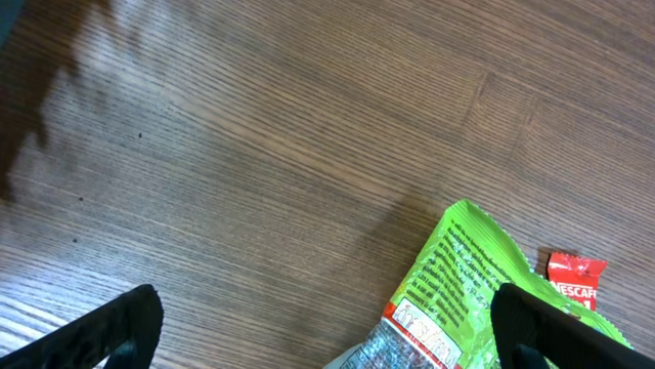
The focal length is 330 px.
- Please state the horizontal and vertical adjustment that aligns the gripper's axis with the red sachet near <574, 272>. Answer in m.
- right by 0.154 m / down by 0.066 m
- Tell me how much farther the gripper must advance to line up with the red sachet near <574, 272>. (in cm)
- about 9.0 cm
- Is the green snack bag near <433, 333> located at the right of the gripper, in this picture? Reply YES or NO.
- YES
